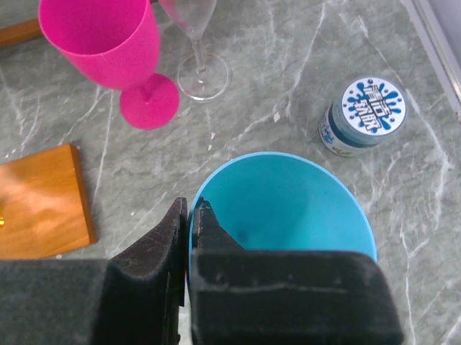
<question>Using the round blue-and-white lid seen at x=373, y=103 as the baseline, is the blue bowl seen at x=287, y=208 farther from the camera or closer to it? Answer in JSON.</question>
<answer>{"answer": "closer"}</answer>
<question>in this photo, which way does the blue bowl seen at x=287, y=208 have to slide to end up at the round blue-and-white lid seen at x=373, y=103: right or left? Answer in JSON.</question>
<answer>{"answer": "right"}</answer>
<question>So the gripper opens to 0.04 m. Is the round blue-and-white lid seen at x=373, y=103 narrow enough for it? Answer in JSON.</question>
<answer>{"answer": false}</answer>
